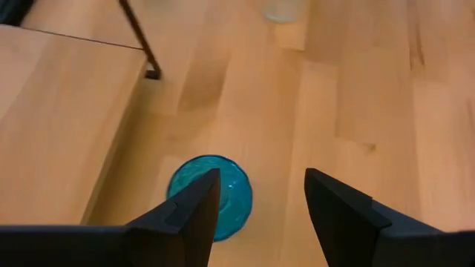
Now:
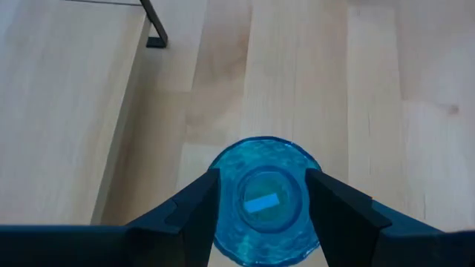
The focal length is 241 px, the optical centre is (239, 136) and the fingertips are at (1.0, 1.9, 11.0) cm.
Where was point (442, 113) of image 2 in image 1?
[363, 151]
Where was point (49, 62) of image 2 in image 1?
[67, 87]
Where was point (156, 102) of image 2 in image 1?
[146, 122]
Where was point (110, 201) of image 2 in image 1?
[98, 203]
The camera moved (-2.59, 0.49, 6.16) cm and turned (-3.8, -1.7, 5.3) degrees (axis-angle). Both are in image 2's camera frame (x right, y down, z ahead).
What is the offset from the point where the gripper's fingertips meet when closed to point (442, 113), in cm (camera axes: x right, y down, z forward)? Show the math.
In image 1: (363, 151)
Lens distortion: small
Corrected for the turn = (363, 151) rotated by (3.8, 1.7, -5.3) degrees = (372, 123)
Parallax in x = 372 − 442 = -70 px
Pixels from centre = 372 − 239 = 133 px
Depth = (focal length × move right − pixels from centre × move ahead) ÷ parallax = (241 × (-2.59) − 133 × 6.16) ÷ (-70) = (-624.19 − 819.28) ÷ (-70) = -1443.47 ÷ (-70) = 20.6 cm
Right of the camera ≈ 17.6 cm
Down from the camera ≈ -2.0 cm
From the fingertips = (right, down, depth) − fingertips = (17.6, -2.0, 20.6) − (1.0, 1.9, 11.0) = (16.6, -3.9, 9.6) cm
Between the fingers? no
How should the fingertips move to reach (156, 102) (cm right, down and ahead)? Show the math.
In image 1: (146, 122)
Lens distortion: small, but the point shifts too little to triangulate reliably
Depth ≈ 21.7 cm
Right of the camera = (x − centre x) × depth ÷ focal length = (156 − 239) × 21.7 ÷ 241 = -7.5 cm
Down from the camera = (y − centre y) × depth ÷ focal length = (102 − 136) × 21.7 ÷ 241 = -3.1 cm
From the fingertips = (right, down, depth) − fingertips = (-7.5, -3.1, 21.7) − (1.0, 1.9, 11.0) = (-8.5, -5.0, 10.7) cm
Between the fingers? no
